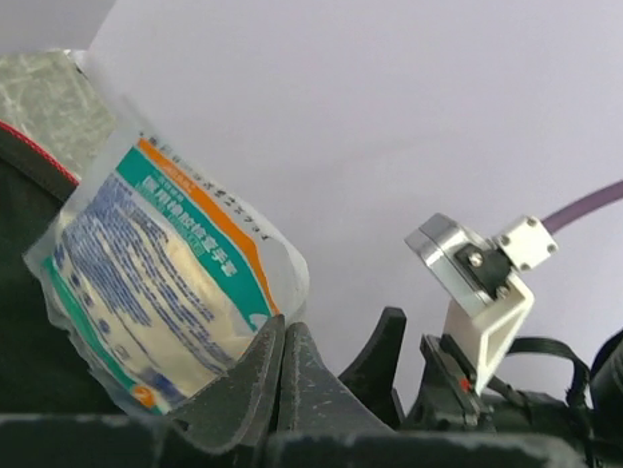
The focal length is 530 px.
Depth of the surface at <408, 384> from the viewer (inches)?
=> Maybe 27.0 inches.
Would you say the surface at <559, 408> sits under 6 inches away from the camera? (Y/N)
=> N.
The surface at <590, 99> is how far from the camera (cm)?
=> About 50.7 centimeters from the camera.
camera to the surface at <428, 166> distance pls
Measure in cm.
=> Close to 58.8 centimeters.
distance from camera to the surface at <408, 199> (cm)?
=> Depth: 61.0 centimeters.
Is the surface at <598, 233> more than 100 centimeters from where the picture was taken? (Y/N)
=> N.
